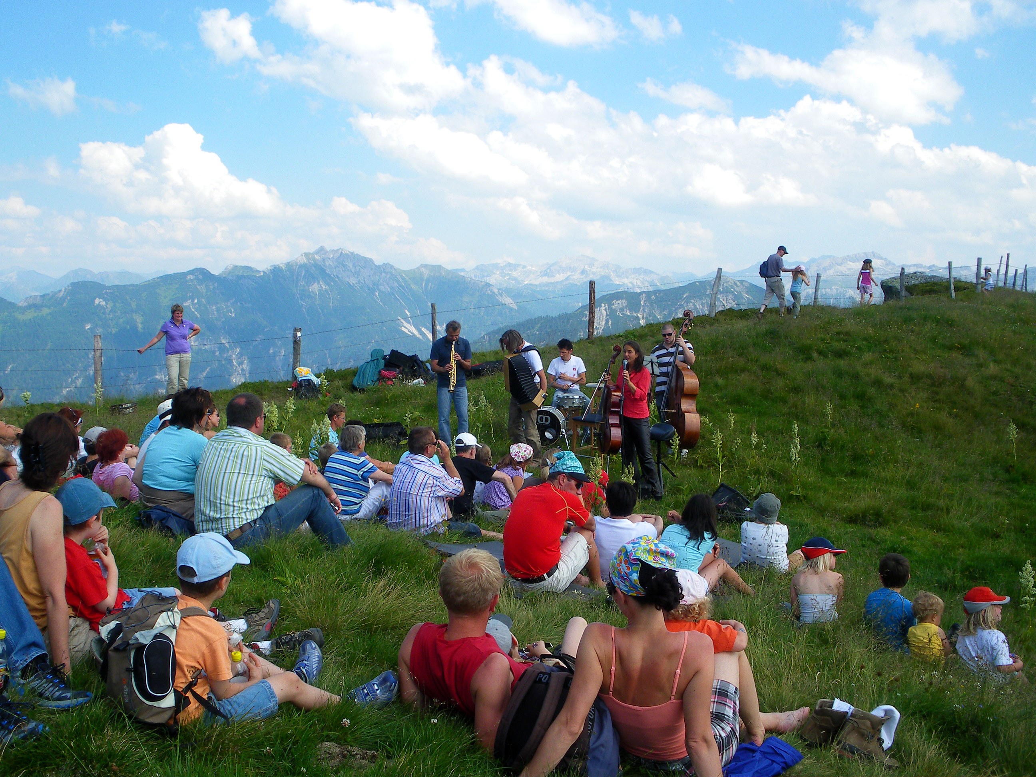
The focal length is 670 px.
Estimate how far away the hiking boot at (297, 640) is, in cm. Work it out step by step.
Opposite edges: (272, 640), (323, 638)
Actual size ≈ 27.2 cm
Size in pixels = √((323 − 272)² + (640 − 638)²) = 51 px
Distance = focal length × actual size / size in pixels = 670 × 27.2 / 51 = 357.3 cm
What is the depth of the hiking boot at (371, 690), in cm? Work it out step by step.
Opposite edges: (350, 699), (395, 674)
Actual size ≈ 23.3 cm
Size in pixels = √((395 − 350)² + (699 − 674)²) = 51 px
Distance = focal length × actual size / size in pixels = 670 × 23.3 / 51 = 306.1 cm
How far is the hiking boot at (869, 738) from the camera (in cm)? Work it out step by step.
Opposite edges: (836, 741), (898, 763)
Actual size ≈ 30.8 cm
Size in pixels = √((898 − 836)² + (763 − 741)²) = 66 px
Distance = focal length × actual size / size in pixels = 670 × 30.8 / 66 = 312.7 cm
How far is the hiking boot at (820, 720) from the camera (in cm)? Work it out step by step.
Opposite edges: (832, 700), (805, 741)
Actual size ≈ 23.6 cm
Size in pixels = √((832 − 805)² + (741 − 700)²) = 49 px
Distance = focal length × actual size / size in pixels = 670 × 23.6 / 49 = 322.7 cm
